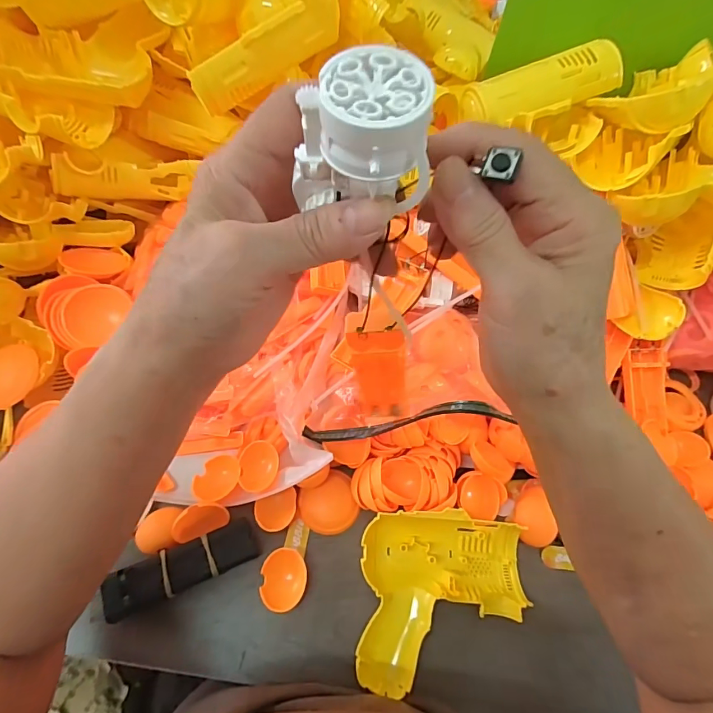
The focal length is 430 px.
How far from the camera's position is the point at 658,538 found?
0.191 m

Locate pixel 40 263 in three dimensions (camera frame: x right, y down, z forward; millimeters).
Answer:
(-285, -84, 387)

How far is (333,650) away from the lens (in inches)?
12.68

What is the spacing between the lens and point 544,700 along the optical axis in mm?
320

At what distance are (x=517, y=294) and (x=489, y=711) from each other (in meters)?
0.320

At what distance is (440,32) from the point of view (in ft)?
1.456

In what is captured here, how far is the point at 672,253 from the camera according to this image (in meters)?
0.393

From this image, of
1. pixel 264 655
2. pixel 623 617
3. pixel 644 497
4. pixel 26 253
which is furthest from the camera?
pixel 26 253

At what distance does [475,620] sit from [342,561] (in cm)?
10.9

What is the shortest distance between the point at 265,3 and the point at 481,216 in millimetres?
298

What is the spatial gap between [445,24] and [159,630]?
61.4 cm

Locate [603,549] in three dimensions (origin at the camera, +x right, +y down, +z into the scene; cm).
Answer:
(11.8, 9.2, 20.5)

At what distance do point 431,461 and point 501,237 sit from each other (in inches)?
9.79

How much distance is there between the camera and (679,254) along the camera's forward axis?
1.270 ft

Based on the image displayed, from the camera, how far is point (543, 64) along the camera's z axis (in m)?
0.356

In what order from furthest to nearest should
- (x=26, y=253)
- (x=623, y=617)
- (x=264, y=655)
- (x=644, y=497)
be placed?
(x=26, y=253) → (x=264, y=655) → (x=623, y=617) → (x=644, y=497)

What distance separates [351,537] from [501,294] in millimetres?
271

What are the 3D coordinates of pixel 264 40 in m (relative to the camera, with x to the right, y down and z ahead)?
(-0.067, -0.230, 0.312)

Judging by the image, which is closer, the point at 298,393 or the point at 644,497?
the point at 644,497

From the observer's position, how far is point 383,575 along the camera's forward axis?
35.1cm

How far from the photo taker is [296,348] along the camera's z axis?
388 millimetres

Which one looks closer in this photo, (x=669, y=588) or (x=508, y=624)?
(x=669, y=588)
